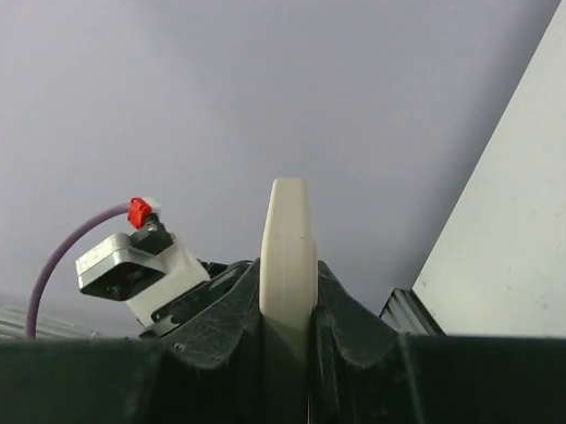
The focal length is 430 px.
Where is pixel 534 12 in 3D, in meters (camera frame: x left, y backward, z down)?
(-0.438, -0.721, -0.347)

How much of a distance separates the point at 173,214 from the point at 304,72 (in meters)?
0.336

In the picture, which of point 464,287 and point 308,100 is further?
point 308,100

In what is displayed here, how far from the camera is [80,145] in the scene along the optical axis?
717mm

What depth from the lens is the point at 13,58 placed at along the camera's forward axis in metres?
0.666

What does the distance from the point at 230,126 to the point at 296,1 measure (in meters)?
0.227

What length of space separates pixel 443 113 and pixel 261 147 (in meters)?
0.334

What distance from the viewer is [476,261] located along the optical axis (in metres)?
0.663

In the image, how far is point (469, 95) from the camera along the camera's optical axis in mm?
756

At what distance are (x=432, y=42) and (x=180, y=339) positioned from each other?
30.20 inches

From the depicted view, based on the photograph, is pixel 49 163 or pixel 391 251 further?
pixel 391 251

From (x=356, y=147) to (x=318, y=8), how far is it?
0.240 meters

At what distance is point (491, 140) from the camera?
2.404 ft

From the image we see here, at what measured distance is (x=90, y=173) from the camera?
0.733 m

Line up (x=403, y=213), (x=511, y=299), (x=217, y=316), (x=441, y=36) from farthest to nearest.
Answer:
(x=403, y=213)
(x=441, y=36)
(x=511, y=299)
(x=217, y=316)

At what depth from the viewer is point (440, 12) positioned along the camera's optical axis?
0.708m

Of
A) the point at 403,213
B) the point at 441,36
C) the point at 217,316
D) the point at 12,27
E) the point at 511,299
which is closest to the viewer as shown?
the point at 217,316

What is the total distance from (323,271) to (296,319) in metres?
0.029

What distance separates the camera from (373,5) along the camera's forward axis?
27.34 inches

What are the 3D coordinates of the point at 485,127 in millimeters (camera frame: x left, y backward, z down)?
(-377, -778, -156)

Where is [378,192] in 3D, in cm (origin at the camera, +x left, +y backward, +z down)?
(-17.9, -80.0, -3.6)

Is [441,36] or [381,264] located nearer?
[441,36]

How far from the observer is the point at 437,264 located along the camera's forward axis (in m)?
0.768
